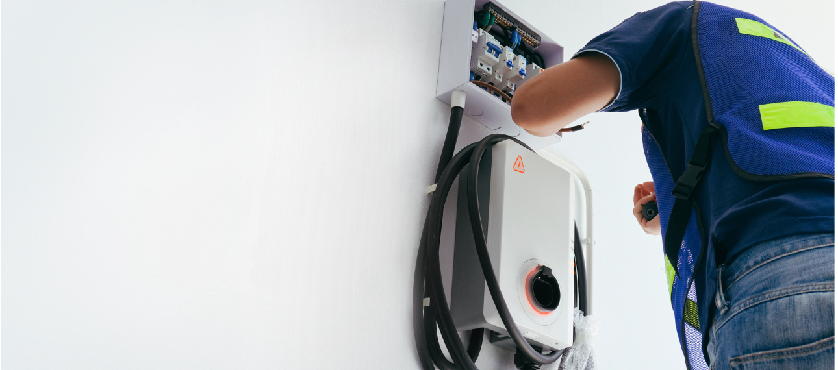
**How wide is the black vest strap seen at (685, 197) from the gripper's point of view (cm)?**
My estimate is 3.2 centimetres.

**How far away does the black vest strap seen at (685, 197) sit from the point where this was shot (cm)?**
119.0 centimetres or so.

